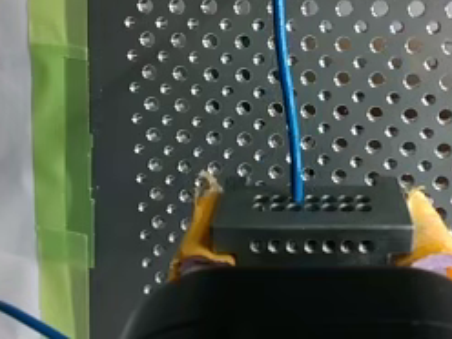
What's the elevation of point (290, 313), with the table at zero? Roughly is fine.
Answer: 25 cm
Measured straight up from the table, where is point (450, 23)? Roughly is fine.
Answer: 0 cm
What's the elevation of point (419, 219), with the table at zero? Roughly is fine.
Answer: 20 cm
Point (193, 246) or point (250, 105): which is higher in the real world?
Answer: point (193, 246)
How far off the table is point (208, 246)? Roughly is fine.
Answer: 22 cm
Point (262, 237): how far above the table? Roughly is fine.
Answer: 22 cm
